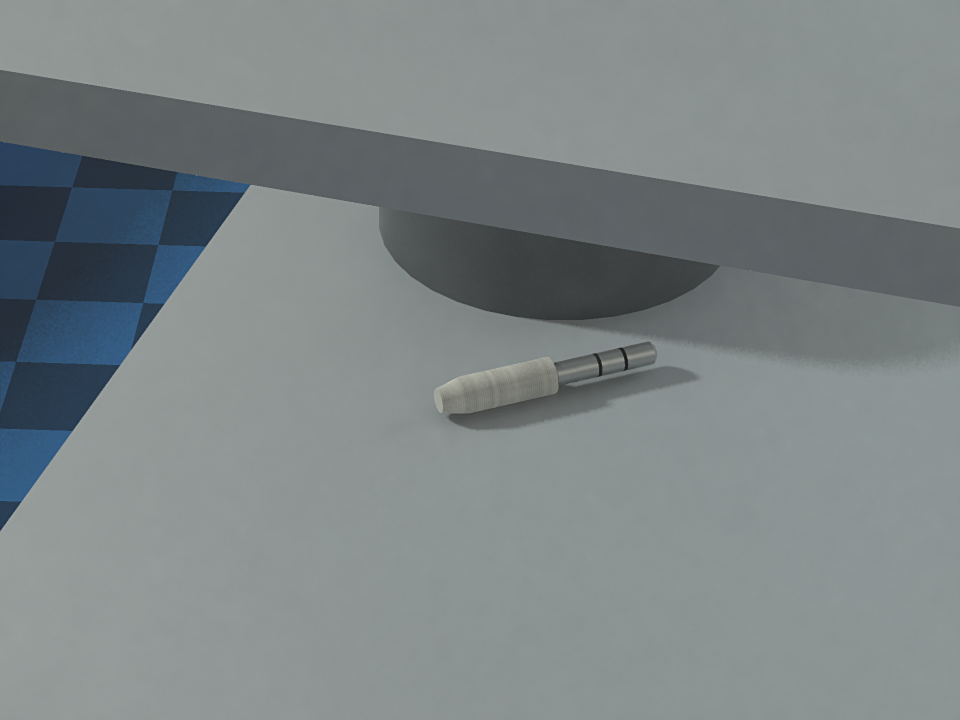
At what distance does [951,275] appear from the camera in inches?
16.50

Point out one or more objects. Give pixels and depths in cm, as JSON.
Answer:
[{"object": "plug", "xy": [535, 378], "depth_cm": 67.6}]

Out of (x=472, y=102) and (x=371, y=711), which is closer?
(x=472, y=102)

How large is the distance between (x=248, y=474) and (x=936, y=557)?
0.173m

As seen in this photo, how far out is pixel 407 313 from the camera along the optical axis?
28.14 inches

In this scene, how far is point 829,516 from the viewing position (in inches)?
25.34

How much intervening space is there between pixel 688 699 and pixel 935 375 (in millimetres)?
149

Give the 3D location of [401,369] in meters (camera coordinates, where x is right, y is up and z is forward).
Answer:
(-0.021, -0.003, 0.693)

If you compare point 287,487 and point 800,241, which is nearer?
point 800,241

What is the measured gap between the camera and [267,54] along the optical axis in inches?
18.04

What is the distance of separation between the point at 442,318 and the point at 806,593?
0.478 feet

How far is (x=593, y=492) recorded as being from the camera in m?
0.650

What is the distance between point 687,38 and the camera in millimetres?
465

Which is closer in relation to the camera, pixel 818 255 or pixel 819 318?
pixel 818 255

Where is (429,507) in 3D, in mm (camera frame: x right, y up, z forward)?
(-13, -37, 645)

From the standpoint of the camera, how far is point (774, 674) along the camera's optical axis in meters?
0.596

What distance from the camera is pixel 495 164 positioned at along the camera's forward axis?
0.433m

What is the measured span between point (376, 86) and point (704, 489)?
23.1 centimetres
